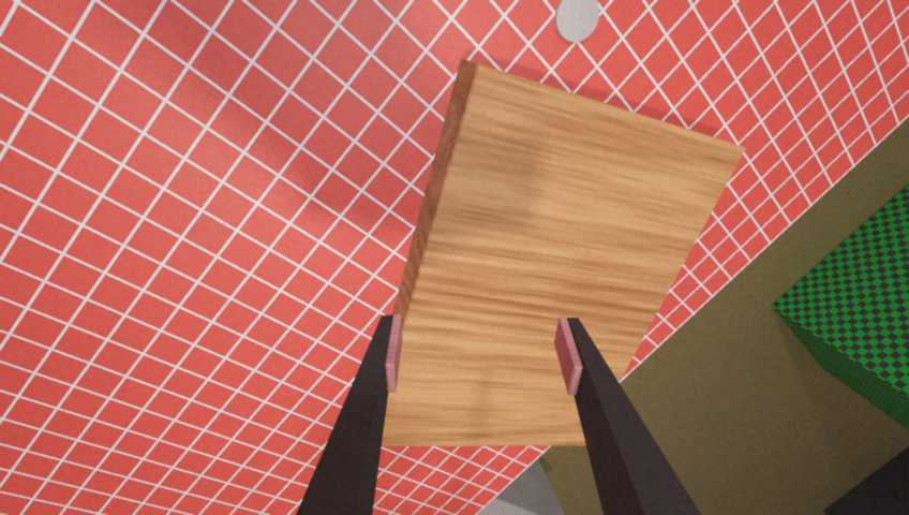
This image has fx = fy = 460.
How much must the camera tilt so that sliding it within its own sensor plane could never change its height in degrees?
32
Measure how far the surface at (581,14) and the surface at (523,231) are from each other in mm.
96
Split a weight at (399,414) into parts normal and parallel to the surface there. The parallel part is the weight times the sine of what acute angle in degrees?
0
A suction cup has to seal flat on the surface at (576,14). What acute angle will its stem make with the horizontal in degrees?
90
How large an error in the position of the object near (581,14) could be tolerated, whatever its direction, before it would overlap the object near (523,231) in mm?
20
